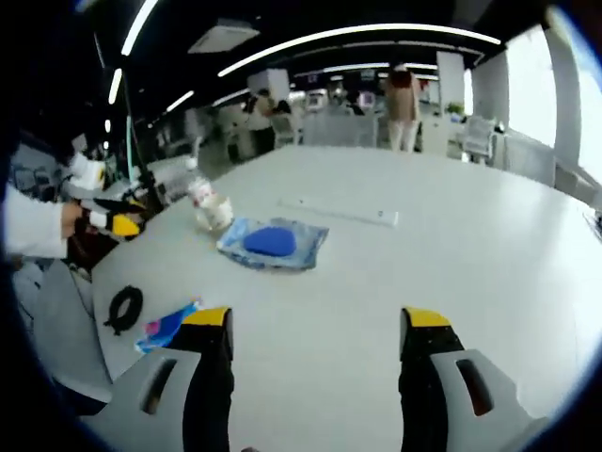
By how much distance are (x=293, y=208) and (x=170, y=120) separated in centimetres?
527.2

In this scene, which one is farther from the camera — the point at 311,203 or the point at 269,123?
the point at 269,123

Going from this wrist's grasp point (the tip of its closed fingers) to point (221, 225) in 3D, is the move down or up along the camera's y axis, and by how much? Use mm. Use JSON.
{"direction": "up", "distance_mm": 43}

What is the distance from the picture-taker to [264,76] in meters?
3.410

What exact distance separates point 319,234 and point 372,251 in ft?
0.327

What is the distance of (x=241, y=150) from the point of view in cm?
424.7

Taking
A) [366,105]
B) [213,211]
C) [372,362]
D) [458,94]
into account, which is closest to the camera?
[372,362]

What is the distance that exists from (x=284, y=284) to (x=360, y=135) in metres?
0.948

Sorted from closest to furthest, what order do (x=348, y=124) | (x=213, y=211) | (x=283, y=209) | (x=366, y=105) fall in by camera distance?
(x=213, y=211), (x=283, y=209), (x=348, y=124), (x=366, y=105)

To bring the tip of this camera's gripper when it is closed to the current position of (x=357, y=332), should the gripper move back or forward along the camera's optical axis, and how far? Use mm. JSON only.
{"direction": "forward", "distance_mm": 84}

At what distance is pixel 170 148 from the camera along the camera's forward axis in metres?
3.796

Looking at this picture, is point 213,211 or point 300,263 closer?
point 300,263

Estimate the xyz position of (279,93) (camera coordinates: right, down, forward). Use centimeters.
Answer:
(-69.6, -270.2, 362.8)

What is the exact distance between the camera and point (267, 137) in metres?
3.312

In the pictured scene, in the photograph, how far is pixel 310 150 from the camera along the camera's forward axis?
3.218 feet

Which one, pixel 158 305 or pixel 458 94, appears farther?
pixel 458 94

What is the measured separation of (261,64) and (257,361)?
5.244 m

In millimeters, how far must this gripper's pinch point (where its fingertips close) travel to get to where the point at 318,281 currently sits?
168

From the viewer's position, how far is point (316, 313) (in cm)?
24.5

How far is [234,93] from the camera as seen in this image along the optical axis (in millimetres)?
3929

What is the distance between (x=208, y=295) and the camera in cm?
28.1

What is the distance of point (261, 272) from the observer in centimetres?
31.9

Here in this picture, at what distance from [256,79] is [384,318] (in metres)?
4.813

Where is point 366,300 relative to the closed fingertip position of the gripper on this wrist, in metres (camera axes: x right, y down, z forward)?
(0.063, 0.055, 0.123)

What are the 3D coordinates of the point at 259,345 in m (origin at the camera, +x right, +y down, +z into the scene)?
(-0.067, 0.158, 0.209)

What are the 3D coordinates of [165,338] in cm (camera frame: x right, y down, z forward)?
(-21.9, 17.7, 19.6)

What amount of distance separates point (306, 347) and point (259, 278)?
0.468 ft
